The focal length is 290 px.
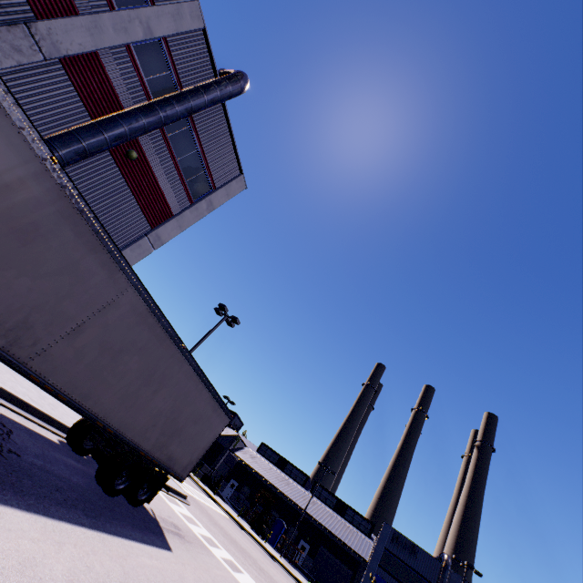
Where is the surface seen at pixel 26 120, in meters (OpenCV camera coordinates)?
(-4.32, -2.79, 4.76)

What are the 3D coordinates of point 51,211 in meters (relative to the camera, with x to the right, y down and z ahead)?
(-4.39, -1.46, 5.33)

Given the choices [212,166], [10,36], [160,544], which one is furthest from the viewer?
[212,166]

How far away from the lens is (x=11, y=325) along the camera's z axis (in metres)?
5.34

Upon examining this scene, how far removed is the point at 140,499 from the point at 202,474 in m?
39.0

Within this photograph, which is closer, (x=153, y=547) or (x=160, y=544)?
(x=153, y=547)

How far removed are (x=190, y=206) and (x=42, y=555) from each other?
15103 millimetres

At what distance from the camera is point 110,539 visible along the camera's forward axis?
6.08m

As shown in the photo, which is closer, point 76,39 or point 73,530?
point 73,530

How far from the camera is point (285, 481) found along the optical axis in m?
46.8

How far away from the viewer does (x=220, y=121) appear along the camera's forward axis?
16453 mm

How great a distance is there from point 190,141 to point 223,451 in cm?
4681

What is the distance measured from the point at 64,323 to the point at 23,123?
365cm

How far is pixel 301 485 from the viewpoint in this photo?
50.0 meters

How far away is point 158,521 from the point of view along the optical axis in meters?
9.79

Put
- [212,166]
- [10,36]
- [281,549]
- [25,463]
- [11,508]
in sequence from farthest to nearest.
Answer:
[281,549] > [212,166] > [10,36] > [25,463] > [11,508]

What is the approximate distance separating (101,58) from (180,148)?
4497mm

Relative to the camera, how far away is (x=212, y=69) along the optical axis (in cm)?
1509

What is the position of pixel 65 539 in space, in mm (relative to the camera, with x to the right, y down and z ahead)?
(-3771, 4135, 4855)

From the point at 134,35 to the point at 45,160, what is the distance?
34.9ft

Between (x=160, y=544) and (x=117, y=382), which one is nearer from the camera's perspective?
(x=117, y=382)

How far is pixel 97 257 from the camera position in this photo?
619 centimetres

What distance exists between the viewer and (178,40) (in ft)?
43.7
